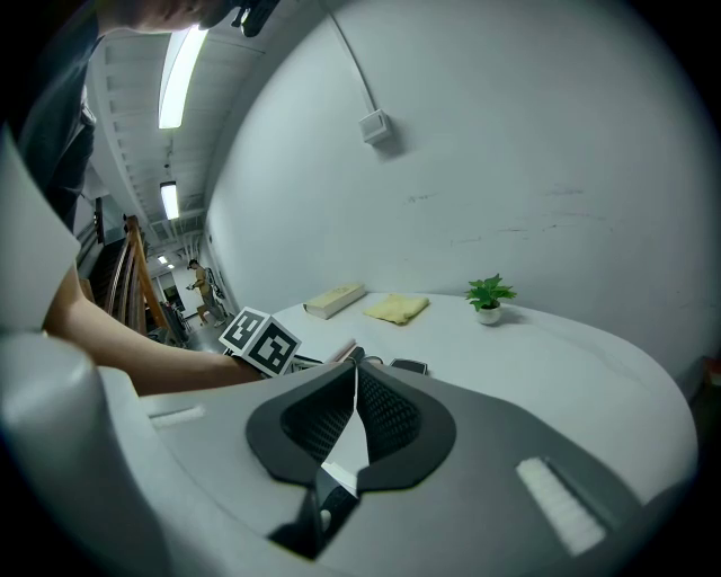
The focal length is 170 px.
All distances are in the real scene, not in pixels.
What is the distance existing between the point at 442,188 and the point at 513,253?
0.275 m

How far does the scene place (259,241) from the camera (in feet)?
3.998

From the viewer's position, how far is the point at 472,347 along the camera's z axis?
288mm

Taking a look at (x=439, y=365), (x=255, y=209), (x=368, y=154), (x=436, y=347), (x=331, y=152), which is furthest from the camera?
(x=255, y=209)

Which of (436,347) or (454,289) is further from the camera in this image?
(454,289)

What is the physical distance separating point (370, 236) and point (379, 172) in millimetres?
229

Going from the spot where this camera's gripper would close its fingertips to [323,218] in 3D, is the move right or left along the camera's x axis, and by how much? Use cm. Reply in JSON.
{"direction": "left", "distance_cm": 17.2}

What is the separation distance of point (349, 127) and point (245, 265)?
1.737m

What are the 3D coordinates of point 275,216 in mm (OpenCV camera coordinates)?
(-554, -420, 966)

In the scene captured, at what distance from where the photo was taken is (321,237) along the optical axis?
78.7cm

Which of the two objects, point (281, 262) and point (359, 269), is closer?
point (359, 269)

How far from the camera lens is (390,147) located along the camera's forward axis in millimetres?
462

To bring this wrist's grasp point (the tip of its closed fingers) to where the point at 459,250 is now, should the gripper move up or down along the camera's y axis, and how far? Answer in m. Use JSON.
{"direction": "up", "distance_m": 0.152}

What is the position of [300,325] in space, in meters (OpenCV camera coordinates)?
(-0.229, 0.152, 0.589)

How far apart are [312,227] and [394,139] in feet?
1.748

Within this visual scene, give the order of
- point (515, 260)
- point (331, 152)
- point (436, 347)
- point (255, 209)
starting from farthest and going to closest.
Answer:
point (255, 209) → point (331, 152) → point (515, 260) → point (436, 347)

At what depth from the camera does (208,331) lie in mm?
3302

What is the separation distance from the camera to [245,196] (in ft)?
3.753

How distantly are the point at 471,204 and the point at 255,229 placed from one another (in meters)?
1.429

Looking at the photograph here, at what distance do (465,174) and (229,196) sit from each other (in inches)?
79.39

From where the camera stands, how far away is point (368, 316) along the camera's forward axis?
1.748 ft

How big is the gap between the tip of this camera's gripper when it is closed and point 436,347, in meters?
0.278

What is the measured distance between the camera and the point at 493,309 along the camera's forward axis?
0.307 metres

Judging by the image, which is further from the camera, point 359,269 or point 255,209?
point 255,209

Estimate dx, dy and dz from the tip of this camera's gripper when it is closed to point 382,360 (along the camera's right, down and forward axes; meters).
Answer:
(0.047, 0.105, 0.224)

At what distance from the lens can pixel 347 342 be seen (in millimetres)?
422

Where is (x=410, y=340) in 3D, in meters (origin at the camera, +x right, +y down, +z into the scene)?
(0.108, 0.131, 0.366)
